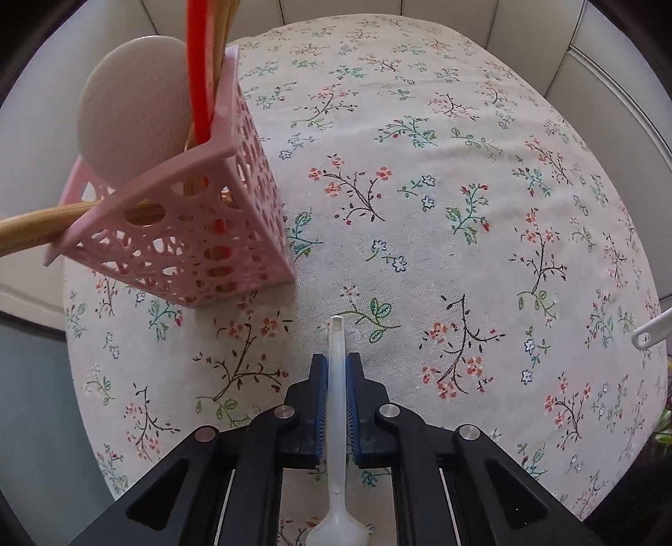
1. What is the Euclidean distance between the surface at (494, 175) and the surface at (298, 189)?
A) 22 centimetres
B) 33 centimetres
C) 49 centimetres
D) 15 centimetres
D)
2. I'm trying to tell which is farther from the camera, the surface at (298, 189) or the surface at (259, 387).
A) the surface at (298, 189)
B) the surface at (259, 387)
A)
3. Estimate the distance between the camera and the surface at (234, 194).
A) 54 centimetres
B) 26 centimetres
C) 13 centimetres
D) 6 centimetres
D)
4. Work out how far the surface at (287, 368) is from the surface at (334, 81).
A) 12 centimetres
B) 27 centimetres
B)
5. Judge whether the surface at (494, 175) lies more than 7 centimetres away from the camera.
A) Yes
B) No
A)
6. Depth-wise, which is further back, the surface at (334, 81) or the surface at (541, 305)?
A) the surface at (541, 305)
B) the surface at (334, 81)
B)
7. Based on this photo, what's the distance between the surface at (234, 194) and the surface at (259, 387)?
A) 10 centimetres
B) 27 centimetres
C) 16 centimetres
A)
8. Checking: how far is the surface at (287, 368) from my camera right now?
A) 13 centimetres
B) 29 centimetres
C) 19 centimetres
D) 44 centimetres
A)
